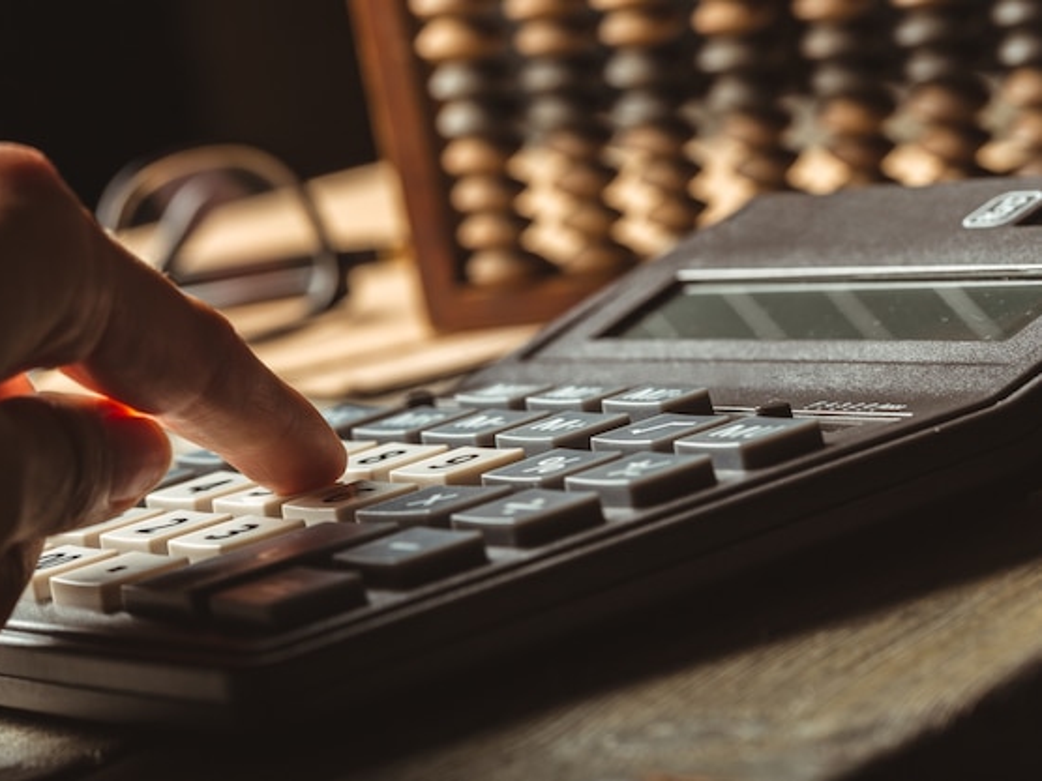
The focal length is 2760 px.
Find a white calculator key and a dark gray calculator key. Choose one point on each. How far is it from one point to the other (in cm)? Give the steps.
White calculator key: pixel (229, 536), depth ~ 33.9 cm
Dark gray calculator key: pixel (242, 568), depth ~ 31.7 cm
Difference across the image ~ 0.4 cm
Depth difference = 33.9 - 31.7 = 2.2 cm
Straight-line distance = sqrt(difference across the image**2 + depth difference**2) = sqrt(0.4**2 + 2.2**2) = 2.2 cm
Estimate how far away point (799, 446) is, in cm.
33.6
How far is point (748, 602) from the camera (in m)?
0.329
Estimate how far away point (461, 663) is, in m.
0.303
